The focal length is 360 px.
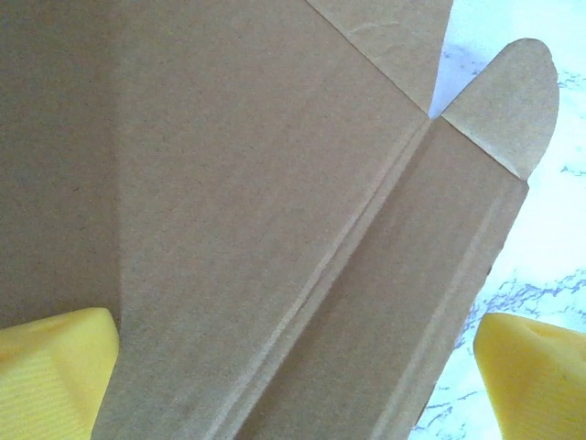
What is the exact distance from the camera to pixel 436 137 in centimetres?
13.8

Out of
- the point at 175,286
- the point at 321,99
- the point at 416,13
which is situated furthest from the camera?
the point at 416,13

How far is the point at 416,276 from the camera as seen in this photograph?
12.5 cm

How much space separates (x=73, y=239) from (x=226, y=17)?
8.4 centimetres

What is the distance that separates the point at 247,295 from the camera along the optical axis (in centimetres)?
10.7

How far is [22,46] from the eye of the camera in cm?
9.8

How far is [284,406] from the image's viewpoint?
0.105 metres

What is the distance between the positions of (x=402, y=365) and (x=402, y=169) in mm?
68

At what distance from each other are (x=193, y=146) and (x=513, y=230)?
0.131m

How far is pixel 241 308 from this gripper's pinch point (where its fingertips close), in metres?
0.020

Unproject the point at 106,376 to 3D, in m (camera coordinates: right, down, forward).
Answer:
(-0.048, 0.040, 0.091)

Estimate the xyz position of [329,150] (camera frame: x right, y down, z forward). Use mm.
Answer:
(13, -23, 122)

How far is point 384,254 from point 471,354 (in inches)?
2.10

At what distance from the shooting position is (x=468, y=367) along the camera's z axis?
13.2cm

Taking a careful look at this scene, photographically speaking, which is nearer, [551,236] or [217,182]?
[217,182]

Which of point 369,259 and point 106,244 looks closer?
point 106,244

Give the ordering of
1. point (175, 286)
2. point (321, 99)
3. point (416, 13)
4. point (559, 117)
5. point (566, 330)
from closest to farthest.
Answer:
point (566, 330) < point (175, 286) < point (321, 99) < point (416, 13) < point (559, 117)

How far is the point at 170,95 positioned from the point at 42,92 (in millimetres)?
34

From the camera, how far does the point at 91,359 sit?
8.4cm

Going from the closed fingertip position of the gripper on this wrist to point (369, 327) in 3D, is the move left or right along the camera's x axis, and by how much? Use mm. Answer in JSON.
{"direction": "right", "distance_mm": 24}

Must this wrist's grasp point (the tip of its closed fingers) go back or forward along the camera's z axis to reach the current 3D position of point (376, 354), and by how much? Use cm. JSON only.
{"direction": "forward", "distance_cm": 2.1}

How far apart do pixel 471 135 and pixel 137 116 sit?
0.121 metres

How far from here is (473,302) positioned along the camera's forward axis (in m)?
0.136

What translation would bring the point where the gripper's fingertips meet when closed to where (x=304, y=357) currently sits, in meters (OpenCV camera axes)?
(0.003, 0.013, 0.014)

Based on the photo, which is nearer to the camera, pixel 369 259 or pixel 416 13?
pixel 369 259

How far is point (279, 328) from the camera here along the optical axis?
0.109 m

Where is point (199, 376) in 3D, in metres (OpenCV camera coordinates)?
(-0.026, 0.044, 0.099)
